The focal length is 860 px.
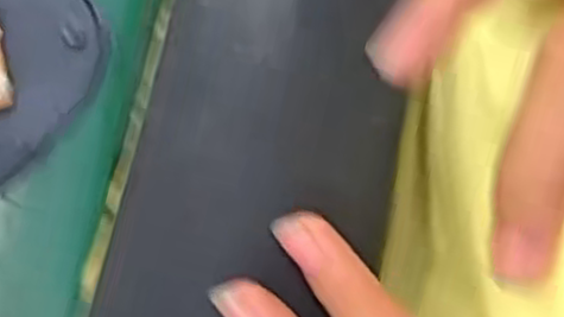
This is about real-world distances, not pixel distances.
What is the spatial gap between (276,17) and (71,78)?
6.2cm

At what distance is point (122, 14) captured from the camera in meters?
0.25

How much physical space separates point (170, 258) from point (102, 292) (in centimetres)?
2.1

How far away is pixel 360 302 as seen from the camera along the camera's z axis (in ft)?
0.75

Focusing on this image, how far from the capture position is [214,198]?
243 millimetres

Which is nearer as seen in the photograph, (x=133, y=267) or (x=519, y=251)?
(x=519, y=251)

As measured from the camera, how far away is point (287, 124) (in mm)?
250

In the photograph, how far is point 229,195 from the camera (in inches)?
9.57

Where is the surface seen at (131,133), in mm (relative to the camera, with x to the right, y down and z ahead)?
(-43, -7, 242)

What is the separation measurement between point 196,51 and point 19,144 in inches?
2.26

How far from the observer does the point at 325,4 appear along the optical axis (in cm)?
25.5

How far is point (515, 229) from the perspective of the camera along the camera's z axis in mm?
201

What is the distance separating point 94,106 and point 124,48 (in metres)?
0.02

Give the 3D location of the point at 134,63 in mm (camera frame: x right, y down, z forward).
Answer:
(-43, -28, 248)

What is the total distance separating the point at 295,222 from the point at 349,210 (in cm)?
1.9

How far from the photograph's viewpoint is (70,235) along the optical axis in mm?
236

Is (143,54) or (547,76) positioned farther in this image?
(143,54)

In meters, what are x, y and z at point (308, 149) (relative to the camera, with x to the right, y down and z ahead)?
(0.007, -0.003, 0.249)

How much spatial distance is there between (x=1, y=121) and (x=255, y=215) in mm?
77

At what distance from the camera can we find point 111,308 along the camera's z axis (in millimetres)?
232

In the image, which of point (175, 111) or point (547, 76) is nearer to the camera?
point (547, 76)
